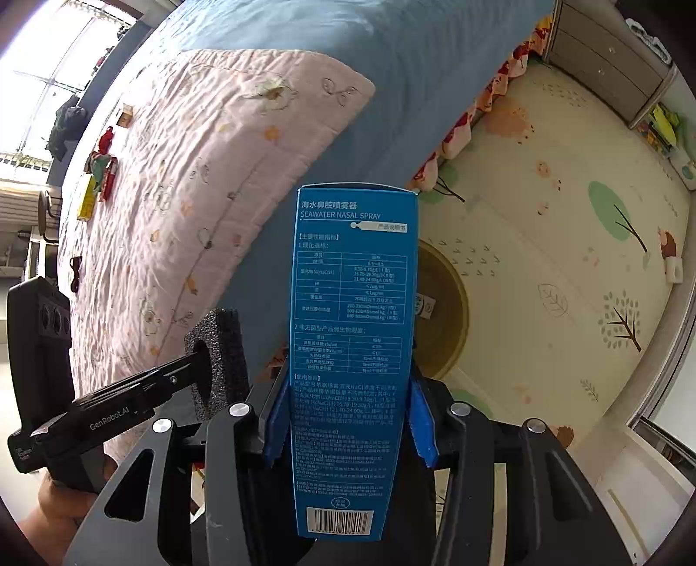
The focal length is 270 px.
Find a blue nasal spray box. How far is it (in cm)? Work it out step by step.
Position in the image: (356, 232)
Endpoints: (290, 358), (409, 364)
Size in the image = √((409 - 290)² + (364 - 358)²) = 119 px
True size ≈ 4.5 cm
Depth = focal length · true size / size in the image = 270 · 4.5 / 119 = 10.2 cm
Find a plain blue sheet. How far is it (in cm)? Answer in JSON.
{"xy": [407, 112], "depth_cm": 30.8}
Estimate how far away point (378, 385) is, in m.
0.10
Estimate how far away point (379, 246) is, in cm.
9.5
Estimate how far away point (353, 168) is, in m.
0.33
